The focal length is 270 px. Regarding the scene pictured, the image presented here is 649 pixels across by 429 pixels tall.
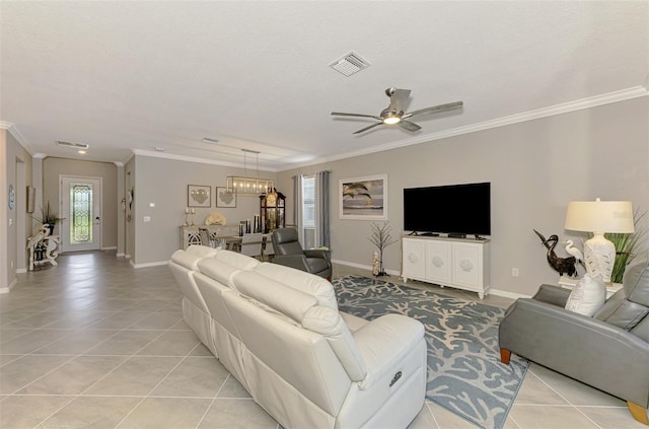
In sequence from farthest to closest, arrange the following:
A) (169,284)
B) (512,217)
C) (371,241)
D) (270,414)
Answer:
(371,241), (169,284), (512,217), (270,414)

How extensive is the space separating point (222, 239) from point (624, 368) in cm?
614

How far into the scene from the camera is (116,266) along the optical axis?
6.33 m

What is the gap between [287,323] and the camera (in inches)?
49.9

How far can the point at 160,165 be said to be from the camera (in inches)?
255

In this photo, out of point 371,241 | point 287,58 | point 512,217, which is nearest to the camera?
point 287,58

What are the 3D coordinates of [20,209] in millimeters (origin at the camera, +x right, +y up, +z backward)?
(-6044, 101, -5465)

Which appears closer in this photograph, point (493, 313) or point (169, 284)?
point (493, 313)

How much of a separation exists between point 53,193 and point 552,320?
1118 centimetres

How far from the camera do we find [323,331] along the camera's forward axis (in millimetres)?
1120

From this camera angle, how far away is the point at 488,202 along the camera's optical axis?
416 centimetres

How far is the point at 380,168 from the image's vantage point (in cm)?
574

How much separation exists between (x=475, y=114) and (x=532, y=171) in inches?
45.3

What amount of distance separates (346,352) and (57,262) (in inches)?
341

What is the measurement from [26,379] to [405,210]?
5.10 m

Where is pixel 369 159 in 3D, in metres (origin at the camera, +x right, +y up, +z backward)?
(0.98, 1.18, -5.94)

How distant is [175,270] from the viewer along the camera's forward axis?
244 cm

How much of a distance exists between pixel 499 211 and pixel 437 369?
2903mm

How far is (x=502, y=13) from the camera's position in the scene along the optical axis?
1893mm

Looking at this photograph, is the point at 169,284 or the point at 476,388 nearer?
the point at 476,388

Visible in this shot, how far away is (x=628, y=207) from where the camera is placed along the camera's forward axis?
2.67 metres

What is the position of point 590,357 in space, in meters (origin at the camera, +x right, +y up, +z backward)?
(1.75, -0.94, -1.80)

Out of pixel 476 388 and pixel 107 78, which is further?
pixel 107 78
